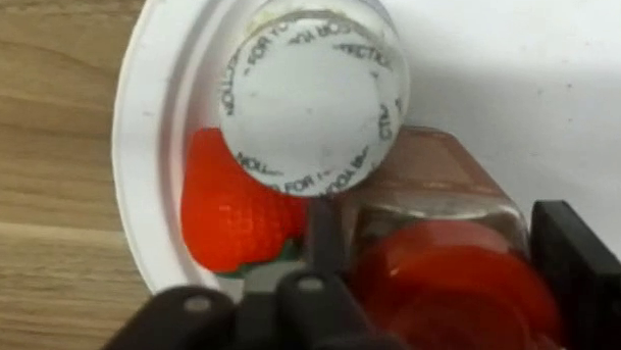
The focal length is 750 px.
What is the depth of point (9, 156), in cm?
26.3
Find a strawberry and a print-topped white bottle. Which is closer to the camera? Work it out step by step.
Strawberry: pixel (240, 219), depth ≈ 20.7 cm
Print-topped white bottle: pixel (316, 71), depth ≈ 15.6 cm
Compare the depths: 15.6 < 20.7
Closer to the camera: print-topped white bottle
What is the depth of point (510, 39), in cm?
23.3
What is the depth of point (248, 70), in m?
0.16
